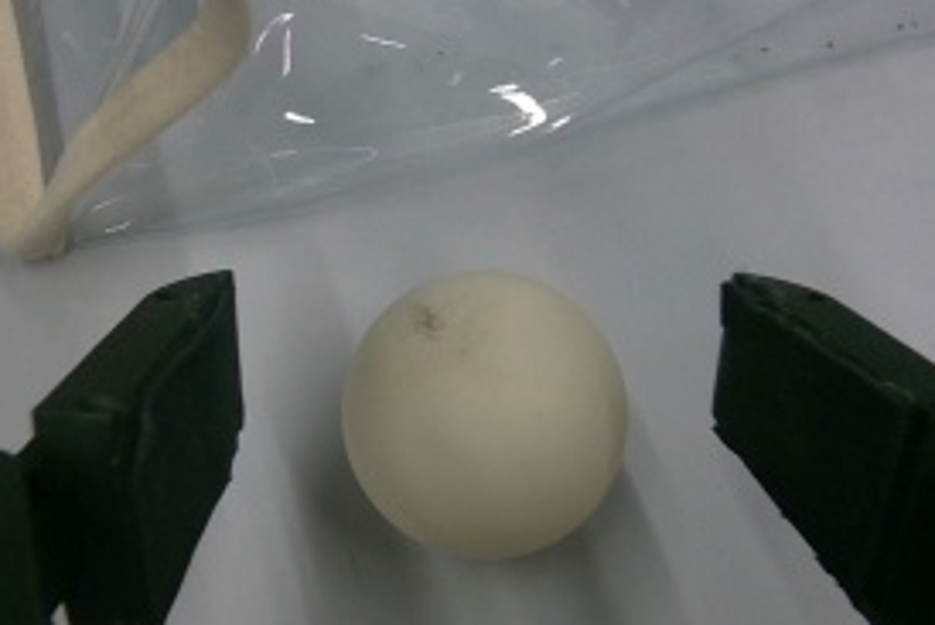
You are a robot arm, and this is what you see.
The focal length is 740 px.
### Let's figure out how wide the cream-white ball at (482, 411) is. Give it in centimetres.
My estimate is 3.7cm.

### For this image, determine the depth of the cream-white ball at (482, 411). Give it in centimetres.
It's 8.8cm away.

